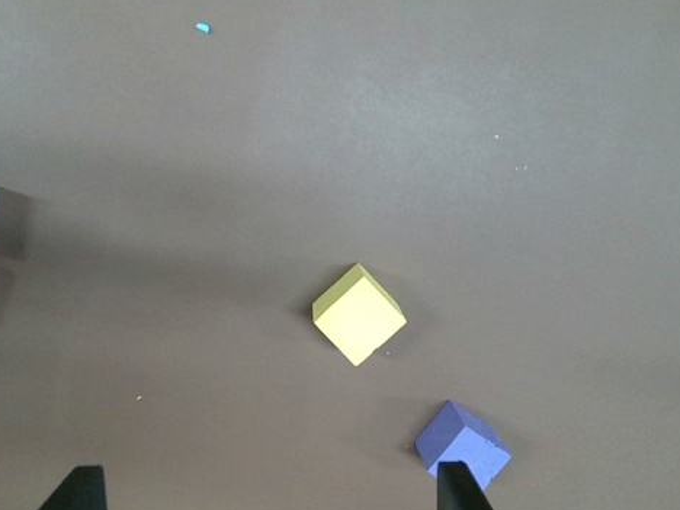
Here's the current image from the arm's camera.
### Tell me the distance between the camera and pixel (x=595, y=504). (Unit: inches) Format: JSON
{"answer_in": 24.6}

### Find out if the loose yellow block at (x=358, y=314) is farther than 32 in from the camera
Format: JSON
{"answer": false}

### Estimate depth: the loose purple block at (x=462, y=440). (Unit: inches) Format: JSON
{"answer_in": 21.0}

### Kindly provide the distance between pixel (x=266, y=486) and the loose yellow block at (x=358, y=314). (Unit: inches) Format: JSON
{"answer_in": 9.3}

